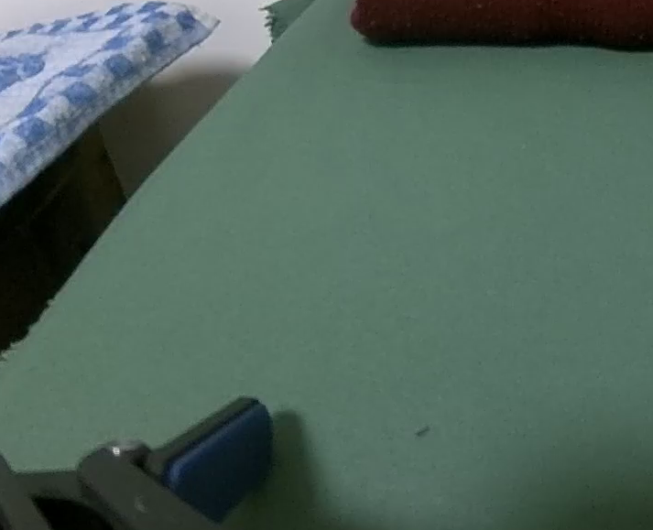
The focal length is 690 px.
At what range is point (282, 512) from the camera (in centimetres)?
15.7

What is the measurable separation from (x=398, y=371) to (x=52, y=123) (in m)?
0.310

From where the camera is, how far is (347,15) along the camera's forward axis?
15.94 inches

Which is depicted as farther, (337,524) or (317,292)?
(317,292)

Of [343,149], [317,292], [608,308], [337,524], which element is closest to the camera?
[337,524]

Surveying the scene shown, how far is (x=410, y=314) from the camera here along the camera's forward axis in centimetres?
19.9

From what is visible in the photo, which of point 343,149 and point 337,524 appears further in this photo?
point 343,149

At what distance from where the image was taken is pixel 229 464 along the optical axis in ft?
0.468

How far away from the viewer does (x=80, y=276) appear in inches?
9.65

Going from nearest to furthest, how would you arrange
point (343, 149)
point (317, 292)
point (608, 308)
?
point (608, 308) → point (317, 292) → point (343, 149)

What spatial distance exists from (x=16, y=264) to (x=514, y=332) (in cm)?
42.4

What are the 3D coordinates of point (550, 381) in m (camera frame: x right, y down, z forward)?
(0.058, 0.031, 0.171)

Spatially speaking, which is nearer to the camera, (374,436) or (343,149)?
(374,436)

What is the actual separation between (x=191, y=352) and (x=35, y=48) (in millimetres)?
410

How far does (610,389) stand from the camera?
0.164m

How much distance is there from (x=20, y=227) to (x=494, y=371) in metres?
0.428

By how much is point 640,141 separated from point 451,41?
5.31 inches

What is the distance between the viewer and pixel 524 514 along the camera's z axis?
0.143 metres

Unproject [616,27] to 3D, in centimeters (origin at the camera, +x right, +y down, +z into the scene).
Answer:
(14.2, -12.1, 30.5)

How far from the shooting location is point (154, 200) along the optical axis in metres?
0.275

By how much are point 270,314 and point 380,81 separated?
0.158m

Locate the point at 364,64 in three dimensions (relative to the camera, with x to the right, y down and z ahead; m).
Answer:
(0.017, -0.103, 0.342)

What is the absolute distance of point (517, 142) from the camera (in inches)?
10.32
